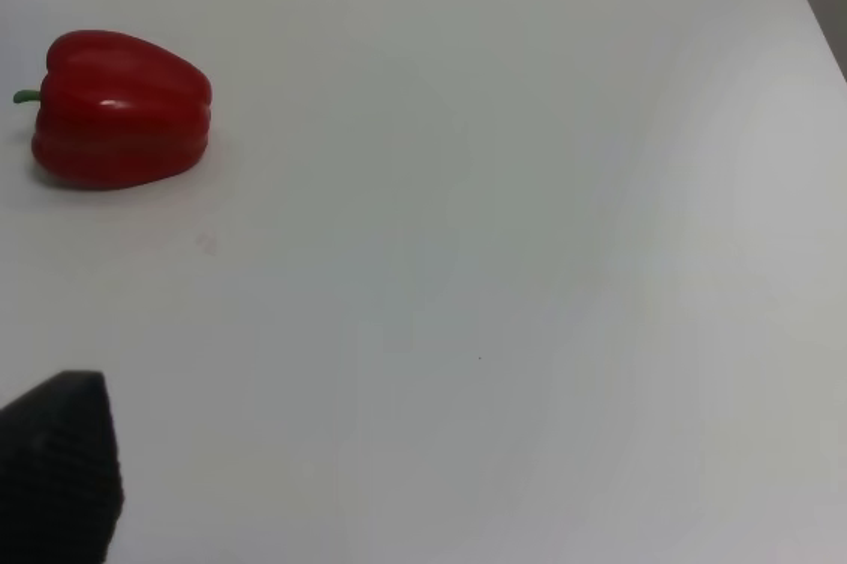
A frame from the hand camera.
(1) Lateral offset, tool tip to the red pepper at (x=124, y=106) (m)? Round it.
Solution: 0.18 m left
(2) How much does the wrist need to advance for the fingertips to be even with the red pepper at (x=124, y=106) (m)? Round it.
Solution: approximately 0.34 m
